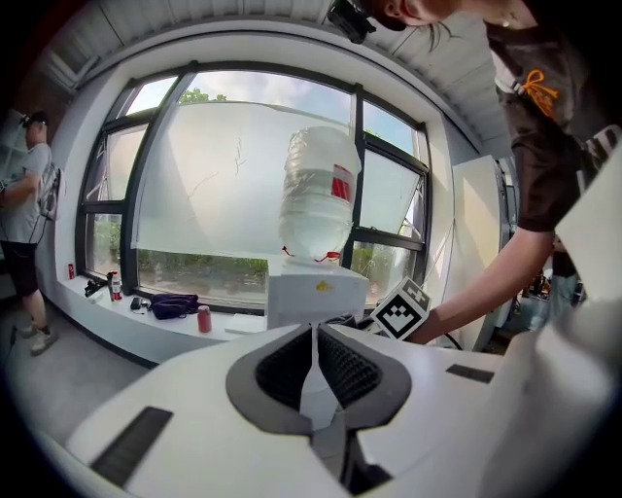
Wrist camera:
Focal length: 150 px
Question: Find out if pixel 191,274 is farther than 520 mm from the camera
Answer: yep

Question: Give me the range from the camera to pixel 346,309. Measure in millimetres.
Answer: around 420 mm

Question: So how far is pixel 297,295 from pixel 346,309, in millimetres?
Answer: around 163 mm

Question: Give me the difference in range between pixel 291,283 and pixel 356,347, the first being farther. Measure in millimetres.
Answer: around 289 mm

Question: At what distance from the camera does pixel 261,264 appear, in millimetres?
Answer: around 1015 mm

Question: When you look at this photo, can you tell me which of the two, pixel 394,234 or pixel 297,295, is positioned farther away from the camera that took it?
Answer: pixel 394,234

